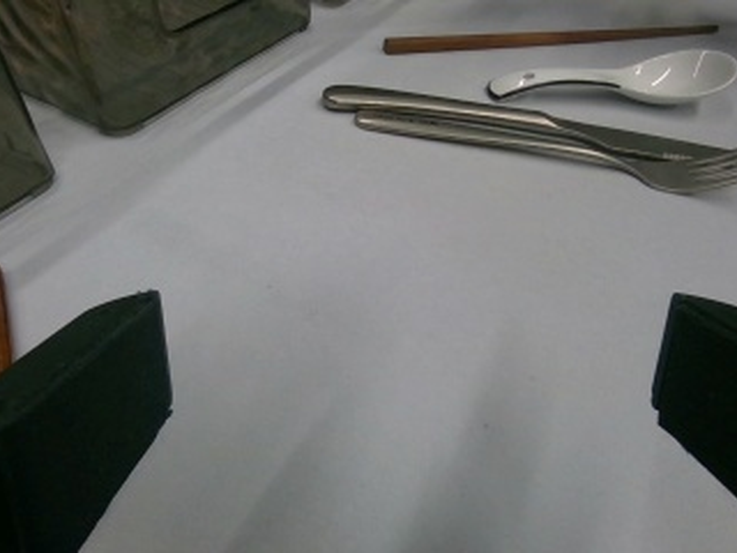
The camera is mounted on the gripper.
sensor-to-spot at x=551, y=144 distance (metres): 0.23
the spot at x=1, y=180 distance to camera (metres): 0.17
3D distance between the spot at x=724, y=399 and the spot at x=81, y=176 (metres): 0.21
